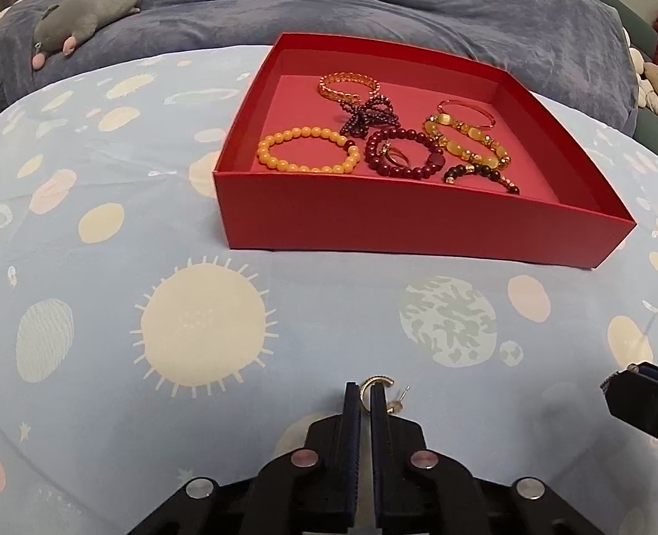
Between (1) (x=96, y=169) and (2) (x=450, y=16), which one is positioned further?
(2) (x=450, y=16)

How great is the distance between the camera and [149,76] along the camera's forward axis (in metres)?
0.322

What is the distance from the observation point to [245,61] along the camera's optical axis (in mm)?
344

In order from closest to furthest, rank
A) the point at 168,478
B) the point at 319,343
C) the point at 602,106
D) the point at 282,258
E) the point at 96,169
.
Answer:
the point at 168,478
the point at 319,343
the point at 282,258
the point at 96,169
the point at 602,106

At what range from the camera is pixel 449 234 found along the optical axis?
163 mm

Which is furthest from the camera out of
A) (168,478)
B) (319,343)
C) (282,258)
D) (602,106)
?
(602,106)

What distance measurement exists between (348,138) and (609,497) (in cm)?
28.5

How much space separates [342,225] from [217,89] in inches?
9.30

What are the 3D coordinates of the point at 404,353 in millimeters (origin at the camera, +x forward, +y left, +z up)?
(145, -33, -38)

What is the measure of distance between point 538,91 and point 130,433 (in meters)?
1.092

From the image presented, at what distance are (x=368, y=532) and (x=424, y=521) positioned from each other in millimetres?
57

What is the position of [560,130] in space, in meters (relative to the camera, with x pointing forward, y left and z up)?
(0.219, -0.186, 0.120)

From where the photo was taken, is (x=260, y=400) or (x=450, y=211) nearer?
(x=260, y=400)

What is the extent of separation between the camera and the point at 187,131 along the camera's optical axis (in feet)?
0.787

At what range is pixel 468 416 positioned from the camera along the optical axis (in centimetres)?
12.8

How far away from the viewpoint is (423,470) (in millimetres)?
67

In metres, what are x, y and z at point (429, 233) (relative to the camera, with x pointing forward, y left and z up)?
(0.163, -0.049, 0.018)

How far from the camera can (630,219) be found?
15.2cm

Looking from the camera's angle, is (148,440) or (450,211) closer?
(148,440)

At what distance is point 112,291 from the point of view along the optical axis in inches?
5.94

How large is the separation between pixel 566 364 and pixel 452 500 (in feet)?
0.440

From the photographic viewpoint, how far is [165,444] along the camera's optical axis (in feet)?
0.366

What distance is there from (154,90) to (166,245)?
0.784 ft
